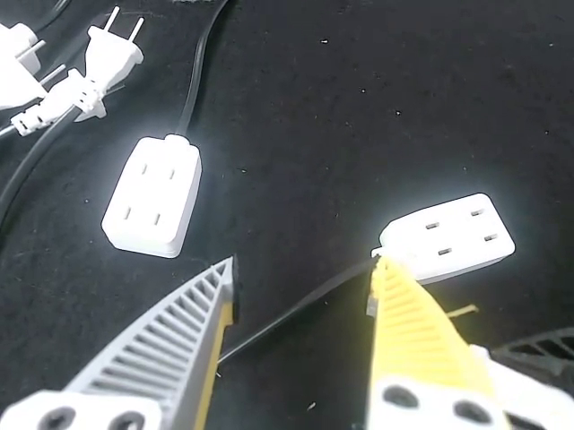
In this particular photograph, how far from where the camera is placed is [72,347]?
0.158 metres

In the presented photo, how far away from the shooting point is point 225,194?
0.629ft

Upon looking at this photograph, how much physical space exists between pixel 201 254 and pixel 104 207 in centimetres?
4.9

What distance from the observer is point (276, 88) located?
0.222 metres

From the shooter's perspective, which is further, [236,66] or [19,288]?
[236,66]

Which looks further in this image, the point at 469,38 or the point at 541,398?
the point at 469,38

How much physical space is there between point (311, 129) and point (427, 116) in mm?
65

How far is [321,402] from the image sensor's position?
15.8cm

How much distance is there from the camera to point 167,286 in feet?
0.561

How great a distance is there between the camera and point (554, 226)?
20.0 centimetres

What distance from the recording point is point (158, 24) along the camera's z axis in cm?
23.3

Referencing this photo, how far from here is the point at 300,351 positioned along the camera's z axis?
0.165m

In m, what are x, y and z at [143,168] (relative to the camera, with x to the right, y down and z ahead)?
(-0.056, -0.017, 0.171)

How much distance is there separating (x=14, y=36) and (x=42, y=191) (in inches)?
2.95

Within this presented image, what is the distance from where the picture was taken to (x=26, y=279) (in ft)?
0.549

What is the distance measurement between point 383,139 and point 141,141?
0.395 feet

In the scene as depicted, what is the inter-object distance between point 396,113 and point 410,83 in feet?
0.078

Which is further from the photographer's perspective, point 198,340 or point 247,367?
point 247,367

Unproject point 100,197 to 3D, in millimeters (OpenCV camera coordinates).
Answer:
(-80, -5, 185)

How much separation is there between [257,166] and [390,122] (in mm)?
77

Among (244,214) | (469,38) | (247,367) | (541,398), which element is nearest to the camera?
(541,398)

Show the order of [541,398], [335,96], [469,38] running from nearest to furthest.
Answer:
[541,398] → [335,96] → [469,38]

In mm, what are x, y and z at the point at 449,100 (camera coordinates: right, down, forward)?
(97, -60, 229)
